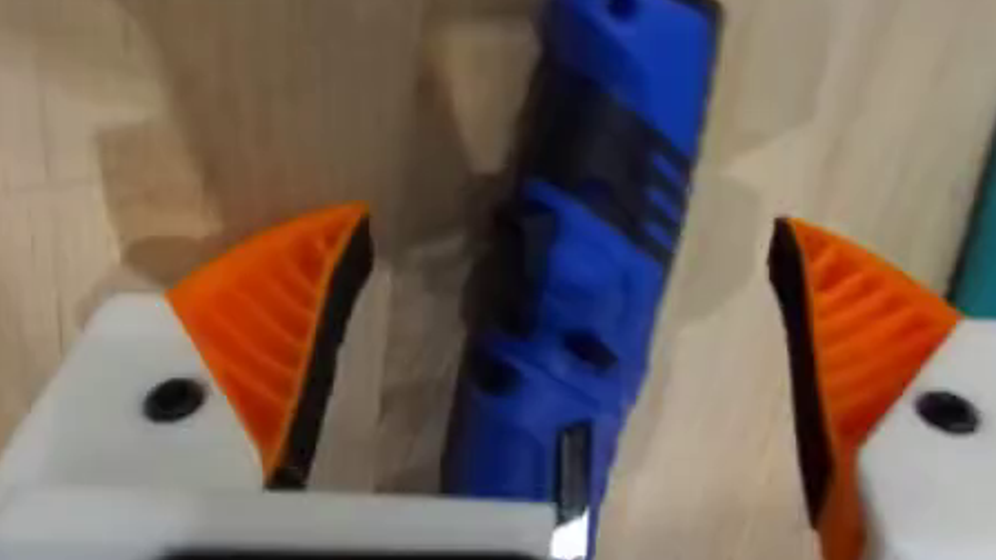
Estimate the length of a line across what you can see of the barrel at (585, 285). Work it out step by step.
True span ~ 4.4 cm
Opposite edges: (485, 260), (659, 304)
Span in pixels = sqrt((659 - 485)**2 + (304 - 260)**2) = 179 px
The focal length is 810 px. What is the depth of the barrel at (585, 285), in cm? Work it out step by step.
Depth = focal length * true span / span in pixels = 810 * 4.4 / 179 = 19.9 cm
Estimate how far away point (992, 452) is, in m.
0.099
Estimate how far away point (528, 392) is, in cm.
19.2
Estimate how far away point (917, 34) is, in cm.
24.4
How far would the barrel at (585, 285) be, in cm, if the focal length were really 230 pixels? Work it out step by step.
Depth = focal length * true span / span in pixels = 230 * 4.4 / 179 = 5.7 cm
